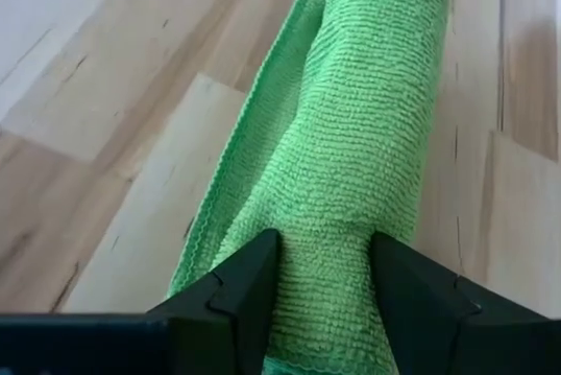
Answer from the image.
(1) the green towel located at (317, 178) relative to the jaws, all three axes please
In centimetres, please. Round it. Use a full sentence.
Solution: The TCP reaches the green towel located at (317, 178) after a tool-frame translation of 0 cm to the left, 2 cm up and 0 cm forward.
